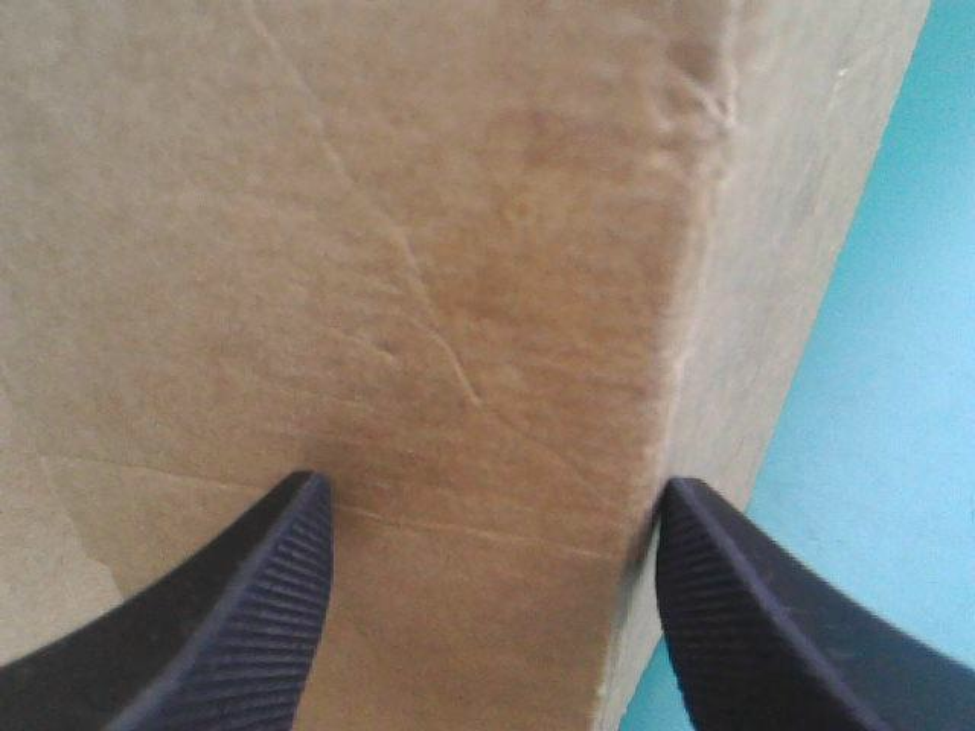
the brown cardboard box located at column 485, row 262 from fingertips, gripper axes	left by 0.1 cm / up by 4.8 cm / back by 1.2 cm
